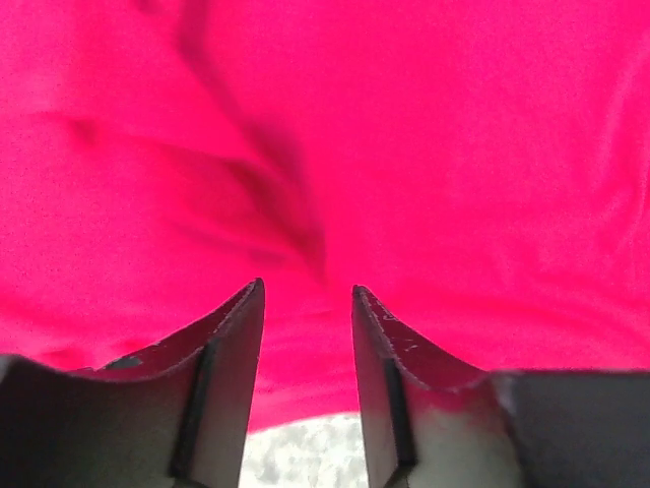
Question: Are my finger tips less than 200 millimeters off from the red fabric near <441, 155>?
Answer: yep

